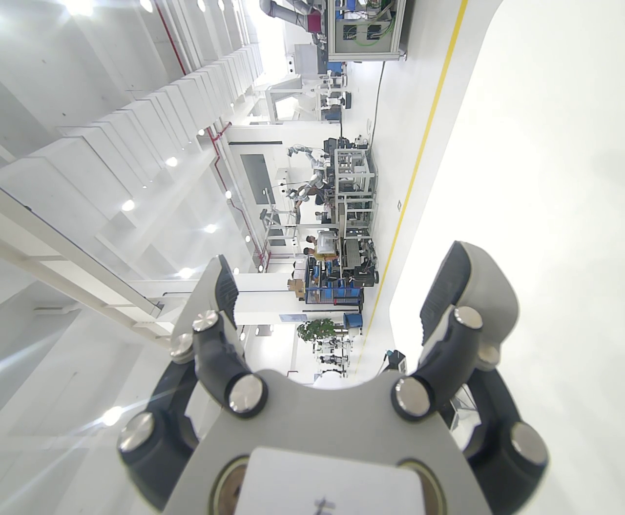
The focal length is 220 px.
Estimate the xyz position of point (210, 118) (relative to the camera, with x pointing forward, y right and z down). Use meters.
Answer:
(4.561, -2.547, -2.573)

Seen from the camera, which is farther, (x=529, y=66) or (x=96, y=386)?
(x=96, y=386)

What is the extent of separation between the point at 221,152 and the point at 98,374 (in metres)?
5.349

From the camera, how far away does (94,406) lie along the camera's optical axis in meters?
3.737

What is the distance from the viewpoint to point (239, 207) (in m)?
6.837

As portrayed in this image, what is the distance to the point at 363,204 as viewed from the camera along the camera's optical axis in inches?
180.83

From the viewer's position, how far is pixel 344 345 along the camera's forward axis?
6736 mm

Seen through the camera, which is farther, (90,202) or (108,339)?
(108,339)

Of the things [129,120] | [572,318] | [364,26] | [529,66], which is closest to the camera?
[572,318]

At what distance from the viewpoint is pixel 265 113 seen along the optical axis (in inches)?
271.39

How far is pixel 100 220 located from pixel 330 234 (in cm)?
367.4

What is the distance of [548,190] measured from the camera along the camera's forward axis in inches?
10.18

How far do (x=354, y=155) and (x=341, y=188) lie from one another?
78.8 cm

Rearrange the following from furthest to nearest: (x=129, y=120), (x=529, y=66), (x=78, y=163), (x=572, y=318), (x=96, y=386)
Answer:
(x=96, y=386)
(x=129, y=120)
(x=78, y=163)
(x=529, y=66)
(x=572, y=318)

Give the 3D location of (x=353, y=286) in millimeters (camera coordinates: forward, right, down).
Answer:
(4782, 491, 988)

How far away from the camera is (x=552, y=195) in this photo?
25.4 cm

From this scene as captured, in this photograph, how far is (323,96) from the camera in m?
6.168

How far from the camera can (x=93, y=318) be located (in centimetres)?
369.7

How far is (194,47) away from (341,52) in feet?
13.866

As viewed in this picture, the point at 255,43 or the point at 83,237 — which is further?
the point at 255,43

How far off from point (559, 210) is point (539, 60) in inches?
7.52

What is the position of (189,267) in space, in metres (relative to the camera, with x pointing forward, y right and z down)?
(5.236, -3.424, 0.629)

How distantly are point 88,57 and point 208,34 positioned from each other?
2.617 m
